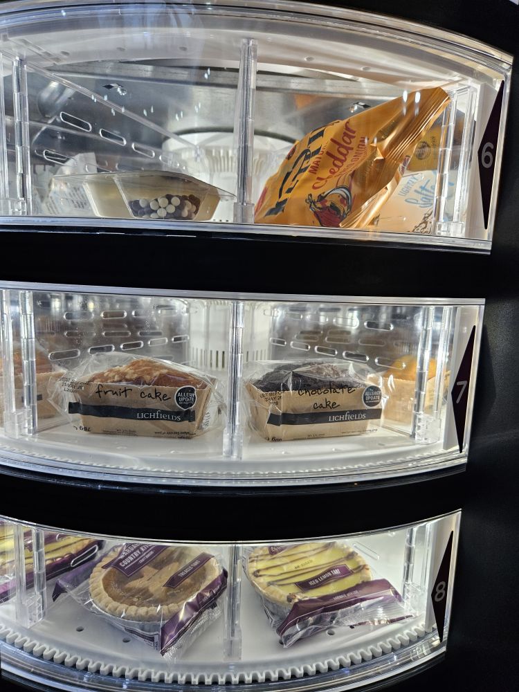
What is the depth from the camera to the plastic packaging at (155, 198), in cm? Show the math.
Edges: (68, 188), (232, 195)
Physical span parallel to the image plane ≈ 12.8 cm
Apparent span = √((232 − 68)² + (195 − 188)²) = 164 px
Focal length ≈ 460 px
Distance = focal length × physical span ÷ apparent span = 460 × 12.8 ÷ 164 = 35.9 cm
